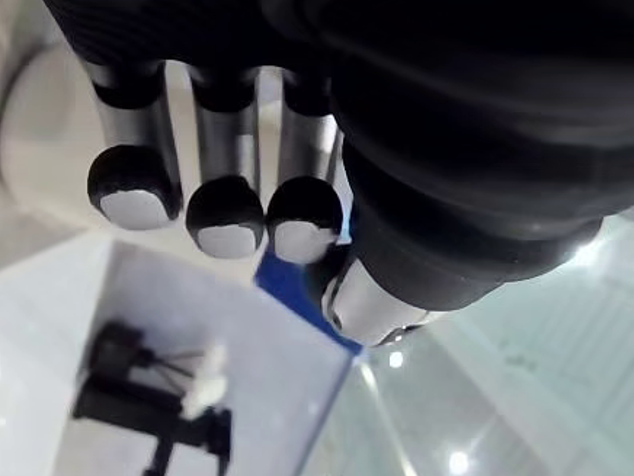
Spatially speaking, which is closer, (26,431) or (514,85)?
(514,85)

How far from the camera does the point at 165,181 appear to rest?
0.352 feet

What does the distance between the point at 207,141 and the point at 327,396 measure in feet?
1.62

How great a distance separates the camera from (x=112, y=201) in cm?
10.0

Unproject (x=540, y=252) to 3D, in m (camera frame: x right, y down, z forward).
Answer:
(0.032, 0.002, 0.066)

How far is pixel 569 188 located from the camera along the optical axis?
54mm

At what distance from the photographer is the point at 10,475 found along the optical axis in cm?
37.5

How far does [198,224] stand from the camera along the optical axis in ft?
0.36

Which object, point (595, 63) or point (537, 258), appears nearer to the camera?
point (595, 63)

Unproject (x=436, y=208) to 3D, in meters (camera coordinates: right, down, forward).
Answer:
(0.017, -0.004, 0.064)

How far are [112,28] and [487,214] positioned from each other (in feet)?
0.23

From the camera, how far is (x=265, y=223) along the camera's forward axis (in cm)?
11.2

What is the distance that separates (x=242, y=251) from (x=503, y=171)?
7.6cm

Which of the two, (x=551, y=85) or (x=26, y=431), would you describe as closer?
(x=551, y=85)

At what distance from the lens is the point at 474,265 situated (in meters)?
0.07

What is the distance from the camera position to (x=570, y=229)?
65 mm

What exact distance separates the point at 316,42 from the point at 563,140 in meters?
0.04

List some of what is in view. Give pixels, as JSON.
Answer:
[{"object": "black faucet", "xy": [138, 393]}, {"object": "cup", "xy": [45, 130]}]
